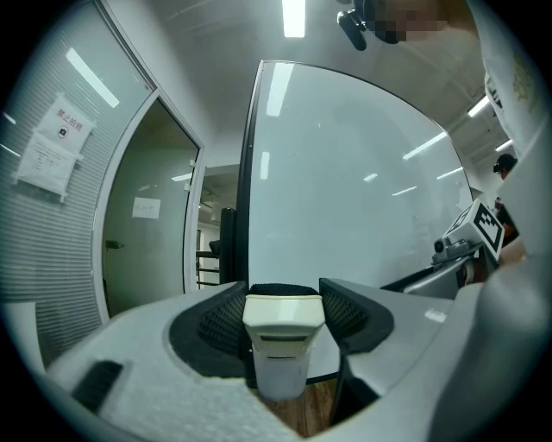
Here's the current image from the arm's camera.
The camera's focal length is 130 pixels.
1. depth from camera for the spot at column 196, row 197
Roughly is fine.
138 cm
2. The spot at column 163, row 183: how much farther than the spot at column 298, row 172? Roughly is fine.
80 cm
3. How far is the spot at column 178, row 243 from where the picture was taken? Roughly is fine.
119 cm
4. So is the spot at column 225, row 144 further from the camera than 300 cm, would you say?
Nope
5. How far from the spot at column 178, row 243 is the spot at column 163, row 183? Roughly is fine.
64 cm
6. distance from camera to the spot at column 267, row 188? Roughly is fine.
20 cm
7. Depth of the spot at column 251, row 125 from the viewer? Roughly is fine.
22 cm
